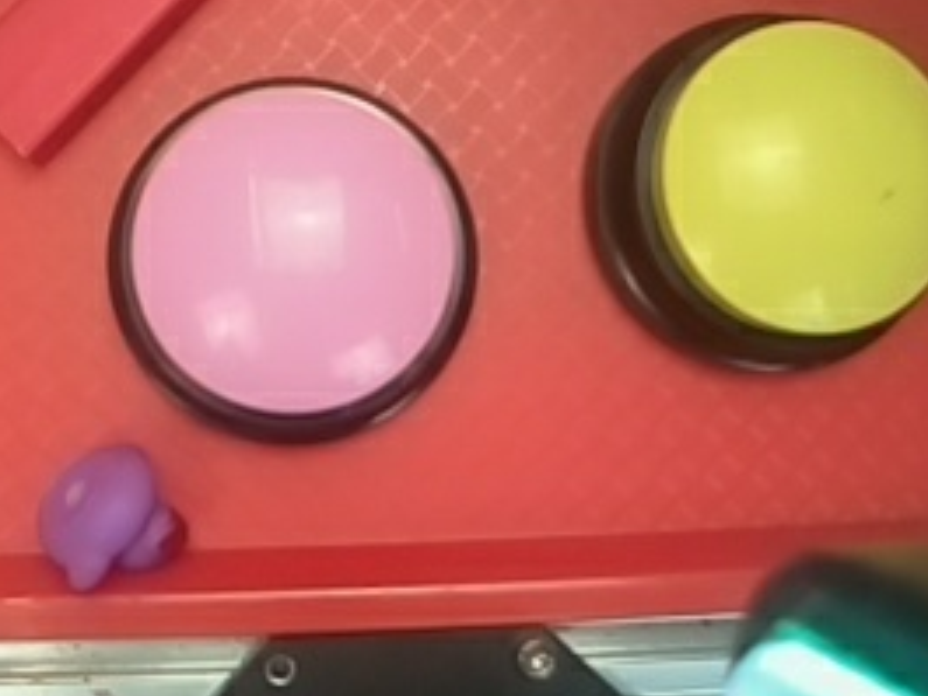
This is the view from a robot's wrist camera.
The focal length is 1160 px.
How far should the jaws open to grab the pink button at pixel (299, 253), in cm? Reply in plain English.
Measured across, the pink button at pixel (299, 253) comes to 8cm.

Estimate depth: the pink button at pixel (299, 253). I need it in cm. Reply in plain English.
Seen from the camera, the pink button at pixel (299, 253) lies at a depth of 25cm.

